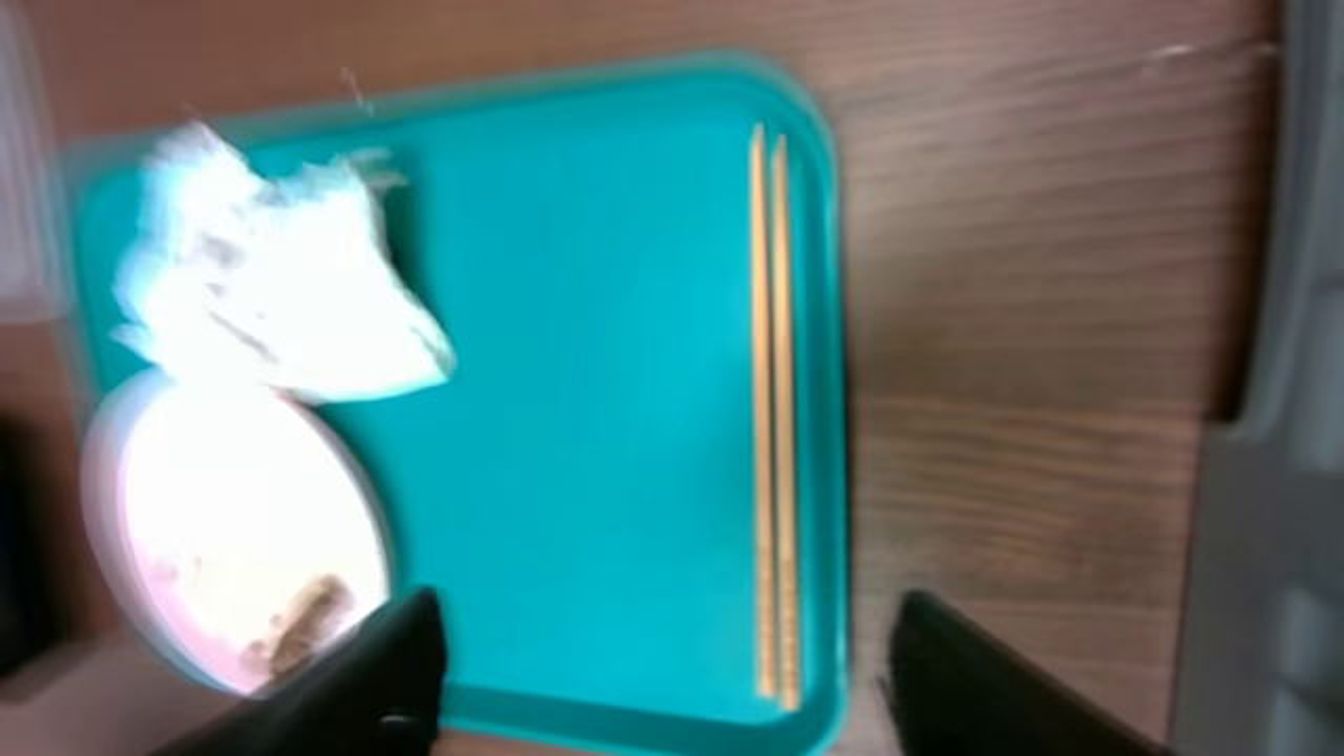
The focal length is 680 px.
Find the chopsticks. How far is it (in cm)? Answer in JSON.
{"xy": [775, 400], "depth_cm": 27.8}
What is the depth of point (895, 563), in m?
0.28
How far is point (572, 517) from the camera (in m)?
0.32
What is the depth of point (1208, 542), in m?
0.23
